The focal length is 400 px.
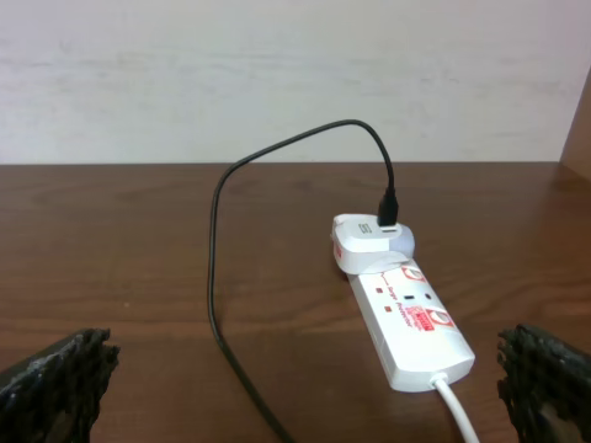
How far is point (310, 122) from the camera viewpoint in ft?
1.972

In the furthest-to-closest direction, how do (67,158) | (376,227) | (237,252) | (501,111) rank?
1. (501,111)
2. (67,158)
3. (237,252)
4. (376,227)

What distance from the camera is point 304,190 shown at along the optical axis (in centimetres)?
53.3

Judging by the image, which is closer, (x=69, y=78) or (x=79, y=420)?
(x=79, y=420)

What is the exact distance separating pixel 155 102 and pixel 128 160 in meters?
0.099

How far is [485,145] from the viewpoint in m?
0.659

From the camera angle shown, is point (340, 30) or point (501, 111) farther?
point (501, 111)

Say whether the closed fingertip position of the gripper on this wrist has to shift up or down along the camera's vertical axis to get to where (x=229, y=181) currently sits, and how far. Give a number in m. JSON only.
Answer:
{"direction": "up", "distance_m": 0.089}

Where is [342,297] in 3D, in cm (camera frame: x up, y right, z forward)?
(-6.7, 4.2, 35.5)

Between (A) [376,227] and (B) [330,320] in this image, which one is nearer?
(B) [330,320]

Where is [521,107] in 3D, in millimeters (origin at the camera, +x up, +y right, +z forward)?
(182, 362, 632)

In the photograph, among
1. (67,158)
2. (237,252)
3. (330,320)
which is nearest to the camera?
(330,320)

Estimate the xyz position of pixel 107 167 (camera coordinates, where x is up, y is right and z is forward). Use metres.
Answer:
(0.078, -0.274, 0.582)

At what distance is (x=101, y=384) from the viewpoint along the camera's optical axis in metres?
0.096

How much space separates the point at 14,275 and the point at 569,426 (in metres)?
0.433

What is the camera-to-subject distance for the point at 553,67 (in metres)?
0.604

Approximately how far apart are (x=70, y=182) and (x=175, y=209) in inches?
6.77

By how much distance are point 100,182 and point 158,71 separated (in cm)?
16.9

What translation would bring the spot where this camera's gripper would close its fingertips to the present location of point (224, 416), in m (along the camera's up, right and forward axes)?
(-0.091, -0.046, 0.161)

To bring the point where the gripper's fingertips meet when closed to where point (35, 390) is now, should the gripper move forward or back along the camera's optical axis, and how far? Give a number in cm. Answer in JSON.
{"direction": "back", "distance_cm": 2.2}

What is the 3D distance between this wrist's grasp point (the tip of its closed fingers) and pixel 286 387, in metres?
0.198

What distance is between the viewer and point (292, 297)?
1.160 feet

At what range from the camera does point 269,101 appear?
578 millimetres

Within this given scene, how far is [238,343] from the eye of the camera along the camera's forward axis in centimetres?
30.7

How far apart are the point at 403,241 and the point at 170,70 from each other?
0.395 m

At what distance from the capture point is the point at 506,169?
61.8 cm

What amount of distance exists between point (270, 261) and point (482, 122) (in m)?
0.449
